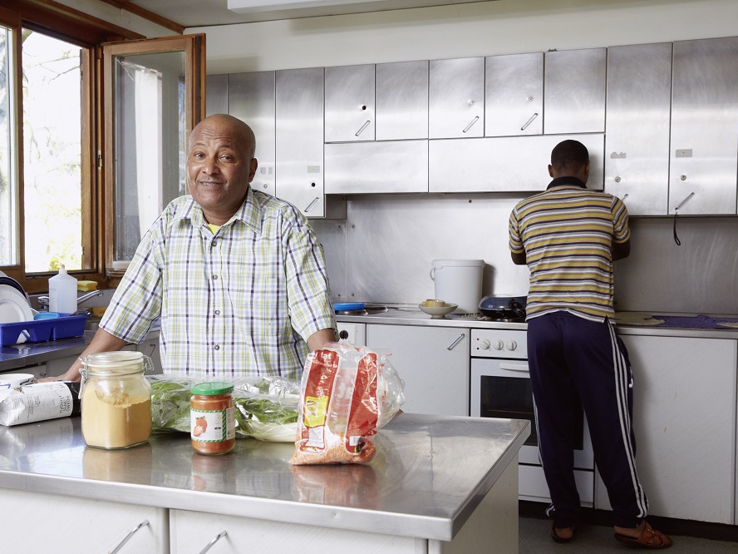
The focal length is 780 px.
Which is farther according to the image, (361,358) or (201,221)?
(201,221)

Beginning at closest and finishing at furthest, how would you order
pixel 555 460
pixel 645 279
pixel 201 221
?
1. pixel 201 221
2. pixel 555 460
3. pixel 645 279

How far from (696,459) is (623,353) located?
57cm

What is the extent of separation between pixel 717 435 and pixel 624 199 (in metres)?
1.13

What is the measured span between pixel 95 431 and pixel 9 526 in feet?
0.65

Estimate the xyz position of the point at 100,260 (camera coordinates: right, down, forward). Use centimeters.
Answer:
(-144, -9, 420)

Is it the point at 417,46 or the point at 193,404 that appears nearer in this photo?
the point at 193,404

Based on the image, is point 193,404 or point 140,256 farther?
point 140,256

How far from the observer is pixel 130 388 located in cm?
136

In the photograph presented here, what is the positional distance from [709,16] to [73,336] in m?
3.22

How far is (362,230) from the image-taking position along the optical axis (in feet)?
14.4

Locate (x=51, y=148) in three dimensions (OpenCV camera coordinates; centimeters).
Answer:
(-160, -65, 395)

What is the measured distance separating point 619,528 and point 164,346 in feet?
7.04

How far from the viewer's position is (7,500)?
4.23ft

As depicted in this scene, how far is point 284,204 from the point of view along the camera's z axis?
2065 mm

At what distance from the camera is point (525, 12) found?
13.0 ft

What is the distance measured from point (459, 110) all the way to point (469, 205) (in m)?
0.54

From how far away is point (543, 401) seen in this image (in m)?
3.31

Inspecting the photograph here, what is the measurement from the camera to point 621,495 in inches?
126

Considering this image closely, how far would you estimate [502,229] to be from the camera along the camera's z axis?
4.12m

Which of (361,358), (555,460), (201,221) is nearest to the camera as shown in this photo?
(361,358)

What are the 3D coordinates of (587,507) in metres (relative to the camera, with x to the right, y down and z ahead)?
(0.97, 1.03, 3.49)

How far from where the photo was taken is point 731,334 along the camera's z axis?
3.24 meters
